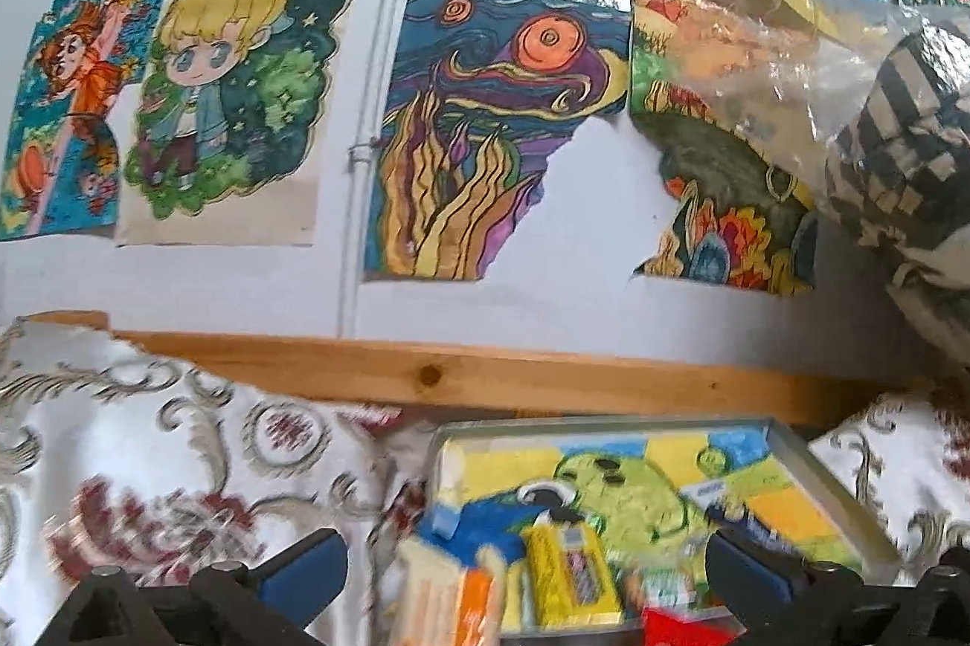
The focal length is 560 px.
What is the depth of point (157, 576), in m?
0.239
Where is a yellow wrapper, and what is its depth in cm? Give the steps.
Pixel: (571, 577)
Opposite edges: (533, 581), (607, 569)
Apparent size = √((607 − 533)² + (581 − 569)²) = 75 px
Real size ≈ 5.0 cm
Distance from the camera = focal length × real size / apparent size = 560 × 5.0 / 75 = 37.3 cm
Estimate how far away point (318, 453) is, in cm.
39.0
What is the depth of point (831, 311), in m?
0.630
